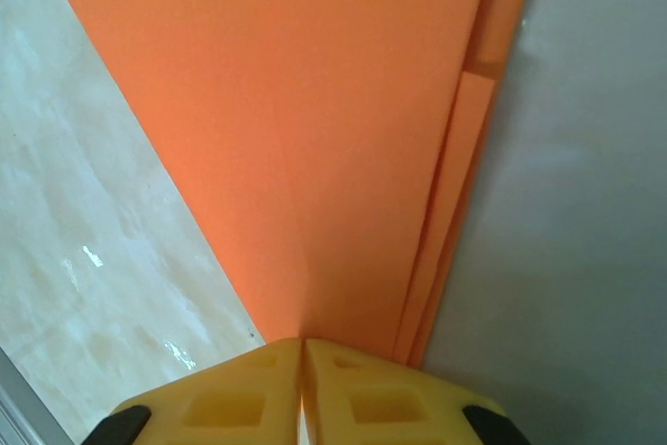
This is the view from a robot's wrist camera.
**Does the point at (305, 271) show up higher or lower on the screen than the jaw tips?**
Higher.

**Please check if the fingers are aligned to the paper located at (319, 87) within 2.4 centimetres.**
No.

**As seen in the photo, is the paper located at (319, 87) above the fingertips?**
Yes.

